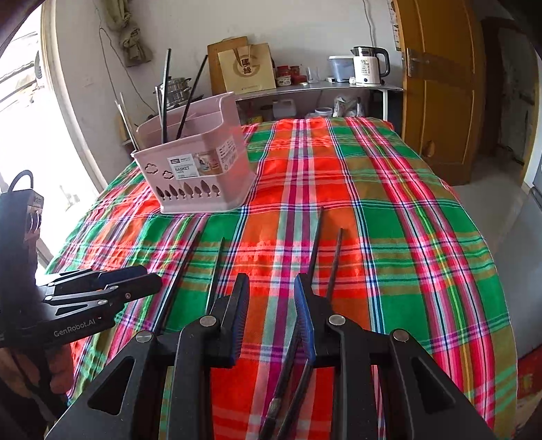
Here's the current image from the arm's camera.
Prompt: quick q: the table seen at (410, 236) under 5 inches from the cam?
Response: no

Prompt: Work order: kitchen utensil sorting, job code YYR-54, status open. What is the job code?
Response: The job code is YYR-54.

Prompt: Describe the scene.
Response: A table covered in a red and green plaid cloth holds several thin dark sticks and a pink plastic basket with more sticks standing in it. Black gripper fingers reach in from the bottom edge. Behind the table are a counter with a kettle and other kitchen items, and a wooden door.

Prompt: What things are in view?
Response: Pink basket, dark sticks, plaid-covered table, kettle, wooden door, black gripper

